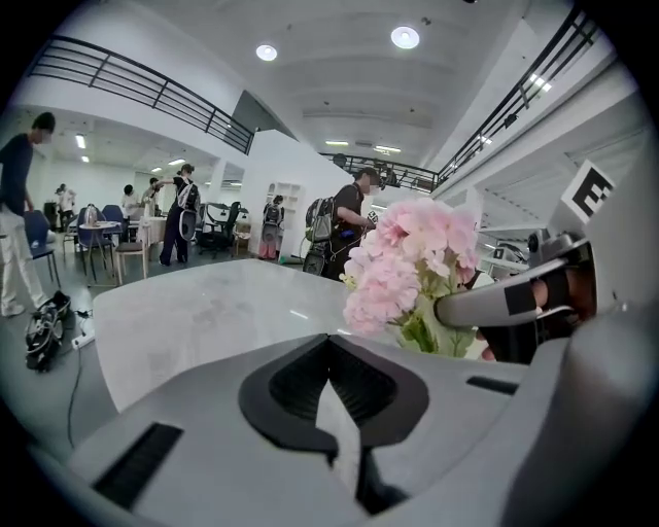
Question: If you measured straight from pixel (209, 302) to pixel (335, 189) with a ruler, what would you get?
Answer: 11.8 ft

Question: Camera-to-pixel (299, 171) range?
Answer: 11.4 ft

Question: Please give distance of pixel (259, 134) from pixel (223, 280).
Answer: 17.6 ft

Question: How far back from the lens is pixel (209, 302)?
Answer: 1.0 ft

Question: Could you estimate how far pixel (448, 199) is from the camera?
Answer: 9.7 ft

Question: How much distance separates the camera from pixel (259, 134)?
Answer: 12.1 ft

